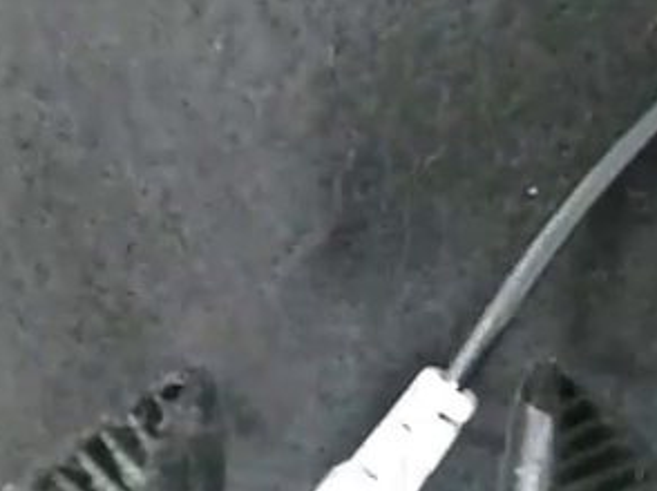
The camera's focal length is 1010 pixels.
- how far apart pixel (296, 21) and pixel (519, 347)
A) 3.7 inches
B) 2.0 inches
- B
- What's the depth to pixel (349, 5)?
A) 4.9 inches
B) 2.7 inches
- A
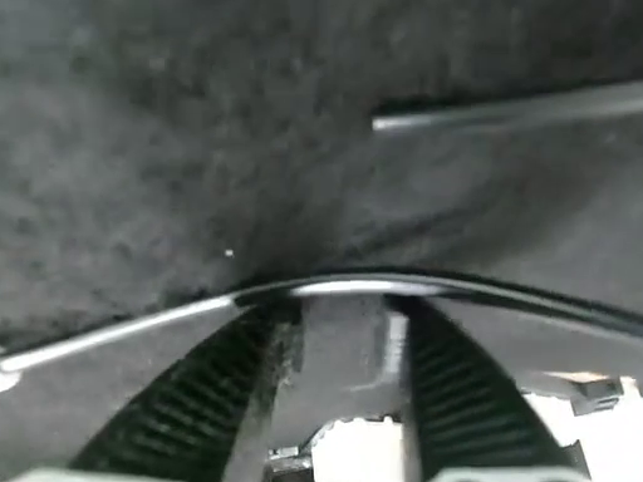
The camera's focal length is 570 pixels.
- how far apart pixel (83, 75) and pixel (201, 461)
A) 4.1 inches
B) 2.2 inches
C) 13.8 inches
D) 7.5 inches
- B
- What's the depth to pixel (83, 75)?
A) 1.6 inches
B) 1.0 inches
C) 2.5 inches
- C
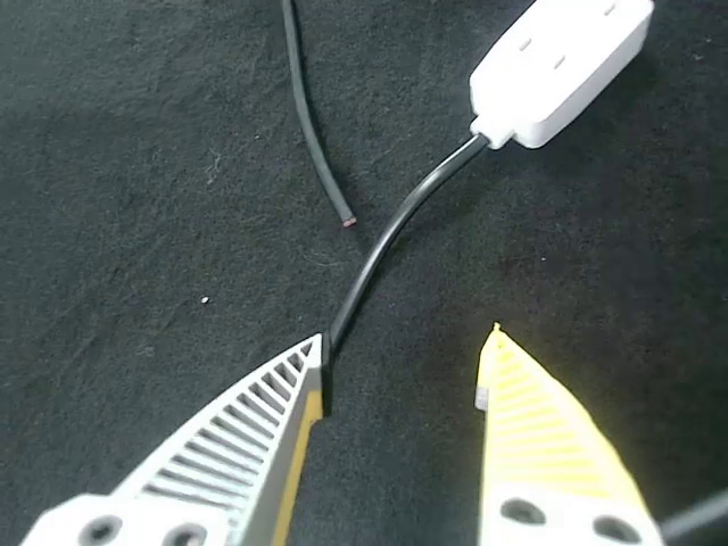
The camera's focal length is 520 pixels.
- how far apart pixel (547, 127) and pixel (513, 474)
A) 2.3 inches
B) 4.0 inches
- B
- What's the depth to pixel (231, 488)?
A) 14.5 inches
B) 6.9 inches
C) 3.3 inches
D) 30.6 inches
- C
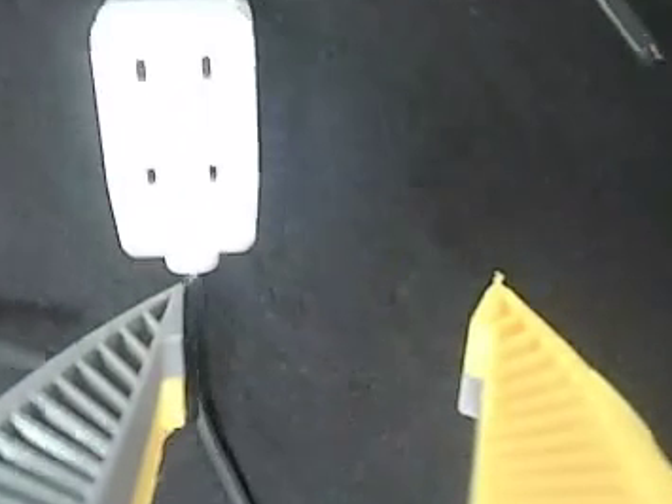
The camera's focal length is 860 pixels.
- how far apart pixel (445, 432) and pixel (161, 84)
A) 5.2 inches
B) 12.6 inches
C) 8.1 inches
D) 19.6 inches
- A
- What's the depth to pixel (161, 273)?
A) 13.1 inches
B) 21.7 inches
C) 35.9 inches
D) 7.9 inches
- D
